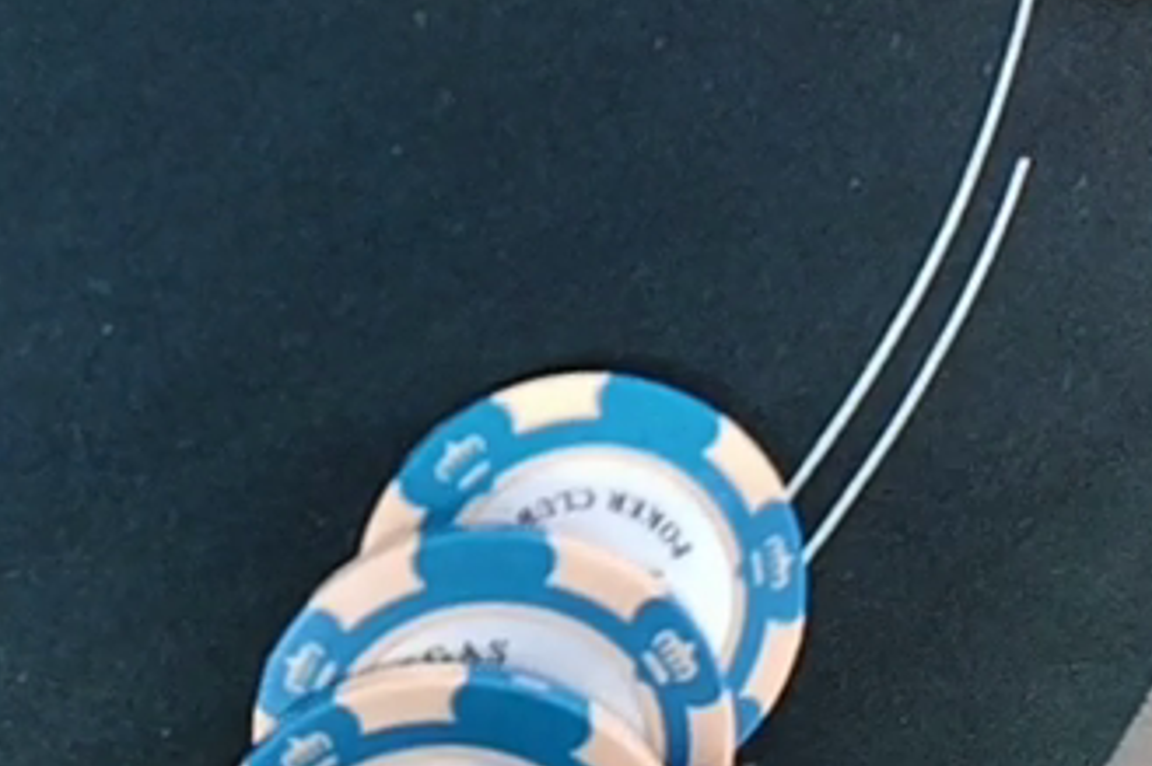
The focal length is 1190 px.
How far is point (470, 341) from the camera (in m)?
0.102
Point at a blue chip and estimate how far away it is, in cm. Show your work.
Pixel: (533, 599)
Edge pixels: (294, 619), (723, 684)
Size in the image = √((723 - 294)² + (684 - 619)²) = 434 px
True size ≈ 3.5 cm
Distance from the camera = focal length · true size / size in the image = 1190 · 3.5 / 434 = 9.6 cm
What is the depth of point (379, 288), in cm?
10.2
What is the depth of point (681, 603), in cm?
9.1
